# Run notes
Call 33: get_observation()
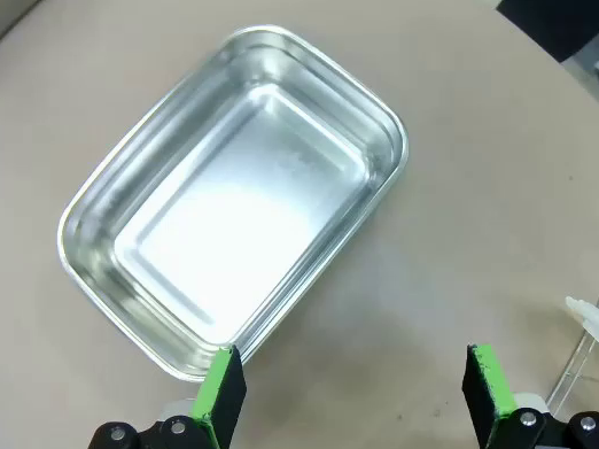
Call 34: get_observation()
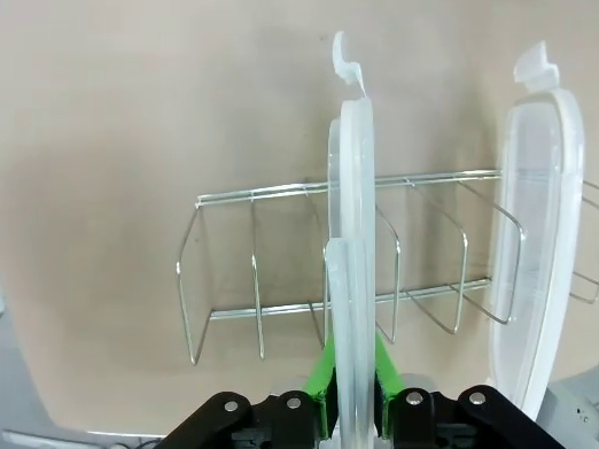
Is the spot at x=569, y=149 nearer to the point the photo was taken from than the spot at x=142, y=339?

yes

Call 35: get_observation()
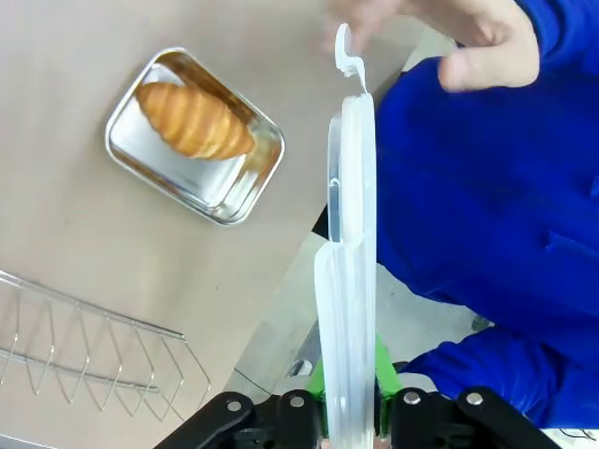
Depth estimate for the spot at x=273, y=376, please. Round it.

1.84m

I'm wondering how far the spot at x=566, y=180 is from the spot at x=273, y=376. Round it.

1.70m

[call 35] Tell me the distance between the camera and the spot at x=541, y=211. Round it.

0.39m

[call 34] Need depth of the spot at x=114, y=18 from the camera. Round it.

0.25m

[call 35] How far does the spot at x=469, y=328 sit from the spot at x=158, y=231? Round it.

3.07m

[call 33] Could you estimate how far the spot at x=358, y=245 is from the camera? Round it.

0.26m

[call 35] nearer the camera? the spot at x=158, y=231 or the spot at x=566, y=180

the spot at x=566, y=180

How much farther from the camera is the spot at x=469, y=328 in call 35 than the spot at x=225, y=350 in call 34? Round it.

2.70m

